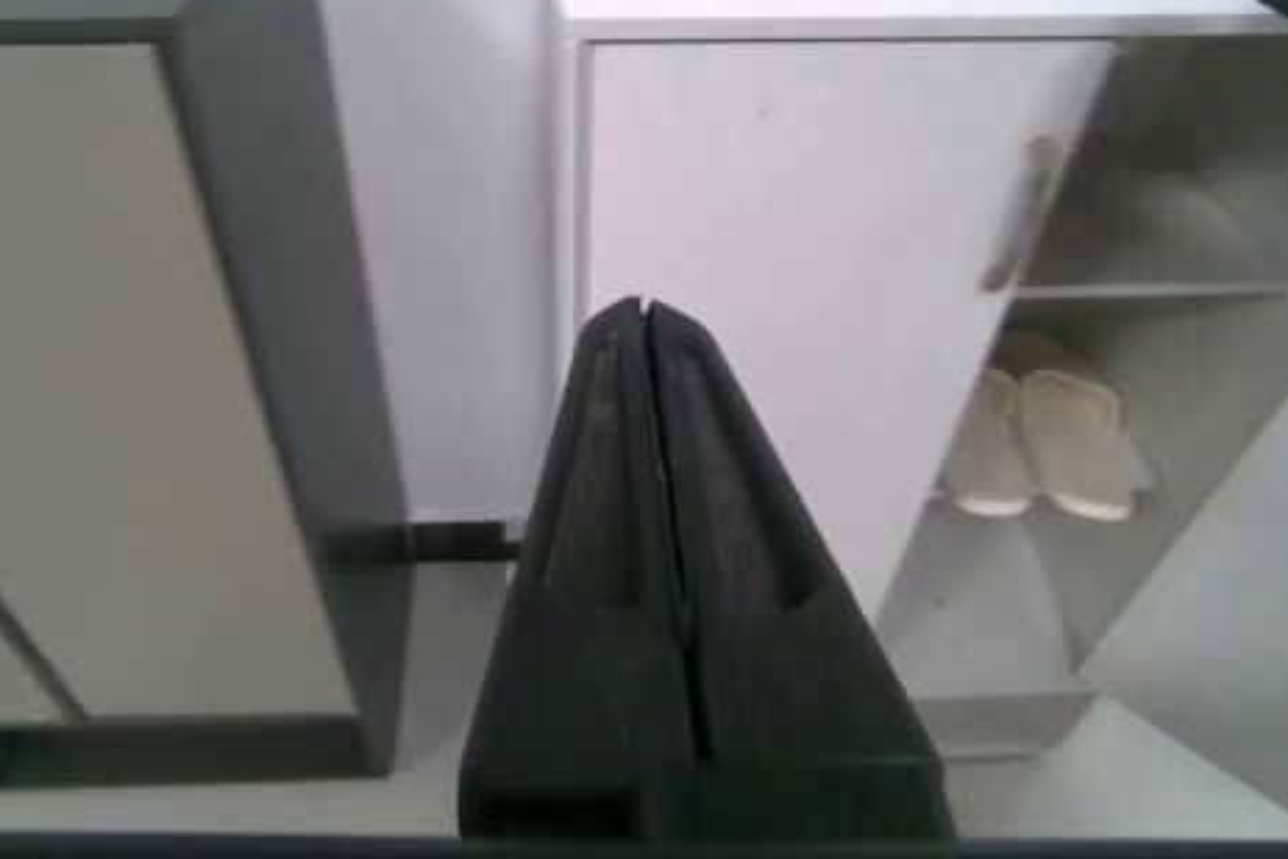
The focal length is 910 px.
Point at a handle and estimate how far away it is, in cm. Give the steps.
Pixel: (1039, 154)
Endpoints: (999, 290), (1051, 140)
Apparent size = √((1051 − 999)² + (290 − 140)²) = 159 px
True size ≈ 8.8 cm
Distance from the camera = focal length × true size ÷ apparent size = 910 × 8.8 ÷ 159 = 50.4 cm
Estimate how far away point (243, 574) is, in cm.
68.2
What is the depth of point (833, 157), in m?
0.459
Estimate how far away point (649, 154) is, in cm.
45.4
